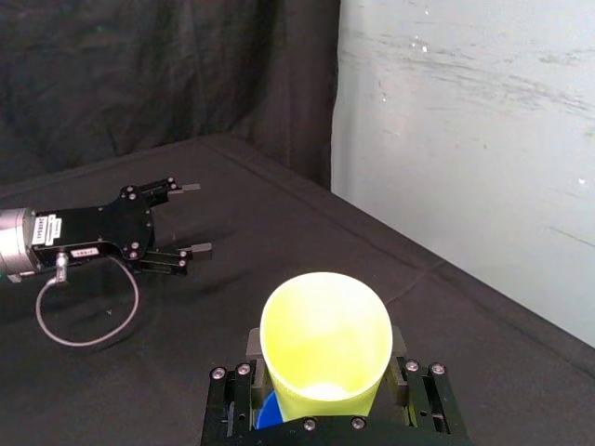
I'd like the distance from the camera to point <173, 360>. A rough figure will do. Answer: I'd say 35 cm.
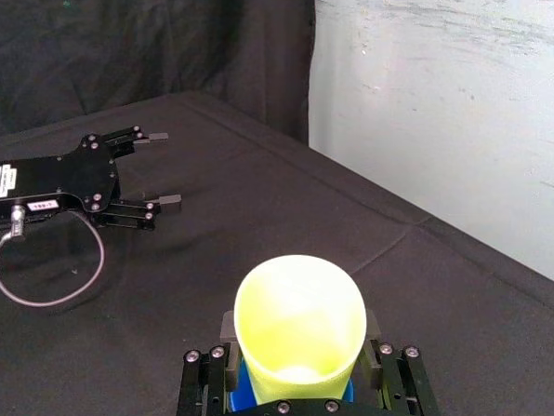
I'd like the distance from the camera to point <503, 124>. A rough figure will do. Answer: I'd say 58 cm.
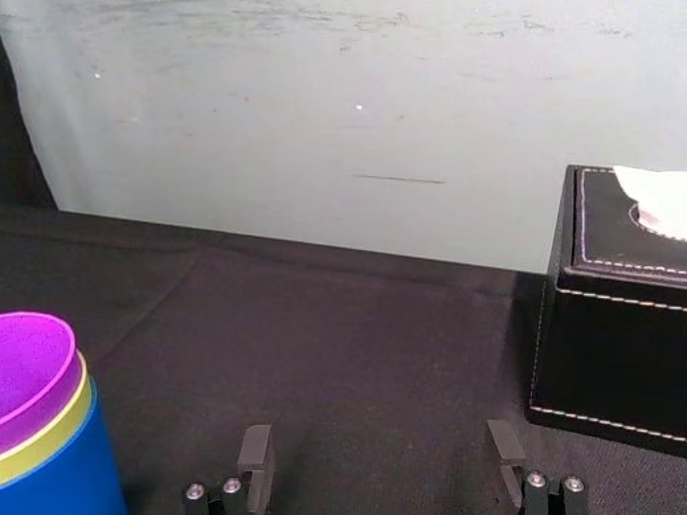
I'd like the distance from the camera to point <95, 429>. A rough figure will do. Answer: I'd say 19 cm.
